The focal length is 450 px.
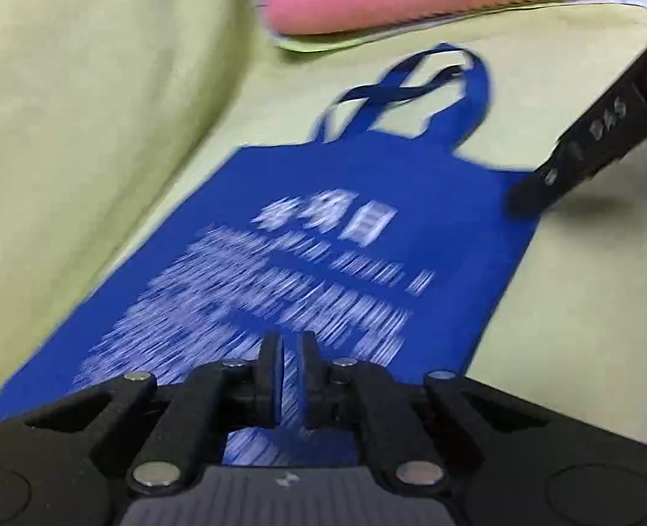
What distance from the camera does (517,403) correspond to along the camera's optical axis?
83 mm

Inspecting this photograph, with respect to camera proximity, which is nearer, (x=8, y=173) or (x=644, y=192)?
(x=644, y=192)

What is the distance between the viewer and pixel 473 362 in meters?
0.197

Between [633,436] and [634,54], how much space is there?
0.308 meters

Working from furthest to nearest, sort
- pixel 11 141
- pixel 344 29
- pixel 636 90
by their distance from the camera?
pixel 344 29
pixel 11 141
pixel 636 90

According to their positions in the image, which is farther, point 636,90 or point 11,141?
point 11,141

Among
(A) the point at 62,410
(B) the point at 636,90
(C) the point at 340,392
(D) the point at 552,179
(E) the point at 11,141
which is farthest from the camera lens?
(E) the point at 11,141

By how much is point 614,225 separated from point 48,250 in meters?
0.536

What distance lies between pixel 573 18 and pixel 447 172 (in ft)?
0.948

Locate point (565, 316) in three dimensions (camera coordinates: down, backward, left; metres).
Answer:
(0.026, -0.186, -0.114)

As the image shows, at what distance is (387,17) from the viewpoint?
508 mm

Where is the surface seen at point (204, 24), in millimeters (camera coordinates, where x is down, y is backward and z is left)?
(-327, -535, 160)

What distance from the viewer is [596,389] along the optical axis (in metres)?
0.158

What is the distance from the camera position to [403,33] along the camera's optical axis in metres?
0.519

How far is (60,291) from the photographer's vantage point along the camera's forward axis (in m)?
0.471

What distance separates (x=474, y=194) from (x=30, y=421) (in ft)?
0.760

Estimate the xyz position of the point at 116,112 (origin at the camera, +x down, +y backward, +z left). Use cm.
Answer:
(-18.1, -47.4, 24.8)

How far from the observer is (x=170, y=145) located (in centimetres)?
54.7

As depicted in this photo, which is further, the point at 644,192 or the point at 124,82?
the point at 124,82

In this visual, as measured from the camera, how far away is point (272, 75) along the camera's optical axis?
647 millimetres

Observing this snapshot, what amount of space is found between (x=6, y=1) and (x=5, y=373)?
1.485 feet

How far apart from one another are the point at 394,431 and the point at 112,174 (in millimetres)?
509

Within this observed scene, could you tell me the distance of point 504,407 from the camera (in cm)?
8.1
